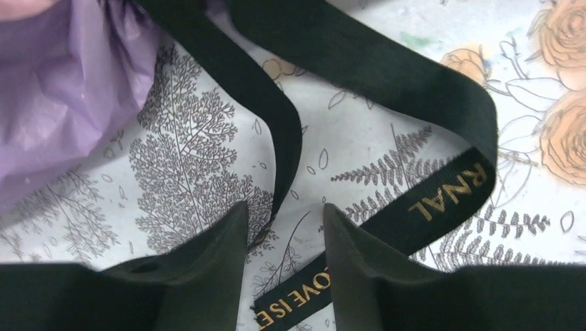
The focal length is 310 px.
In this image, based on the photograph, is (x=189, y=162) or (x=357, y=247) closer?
(x=357, y=247)

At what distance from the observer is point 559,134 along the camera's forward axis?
0.397 feet

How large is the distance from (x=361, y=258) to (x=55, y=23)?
135 mm

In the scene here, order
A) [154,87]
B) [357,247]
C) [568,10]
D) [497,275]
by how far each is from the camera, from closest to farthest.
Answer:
[497,275] < [357,247] < [568,10] < [154,87]

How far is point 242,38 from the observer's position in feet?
0.462

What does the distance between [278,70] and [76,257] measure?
7.35 inches

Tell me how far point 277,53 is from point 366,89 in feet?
0.140

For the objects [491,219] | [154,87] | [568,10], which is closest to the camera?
[568,10]

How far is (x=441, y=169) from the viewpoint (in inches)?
5.30

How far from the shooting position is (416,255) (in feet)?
0.483

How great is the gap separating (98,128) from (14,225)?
0.145 m

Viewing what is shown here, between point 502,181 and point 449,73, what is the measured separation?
0.170ft

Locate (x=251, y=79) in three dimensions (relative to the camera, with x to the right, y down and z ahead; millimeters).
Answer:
(-19, -40, 143)

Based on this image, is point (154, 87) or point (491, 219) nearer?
point (491, 219)

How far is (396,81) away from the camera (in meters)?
0.128

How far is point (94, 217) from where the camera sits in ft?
0.627

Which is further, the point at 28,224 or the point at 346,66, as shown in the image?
the point at 28,224

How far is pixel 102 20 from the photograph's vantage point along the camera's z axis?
0.116m

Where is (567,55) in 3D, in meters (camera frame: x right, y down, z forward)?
(0.103, -0.041, 0.114)

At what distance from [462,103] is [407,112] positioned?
2.1cm

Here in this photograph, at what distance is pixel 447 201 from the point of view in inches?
5.38

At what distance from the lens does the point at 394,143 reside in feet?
0.450

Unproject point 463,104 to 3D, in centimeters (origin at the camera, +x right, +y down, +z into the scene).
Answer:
(6.7, -2.4, 11.9)
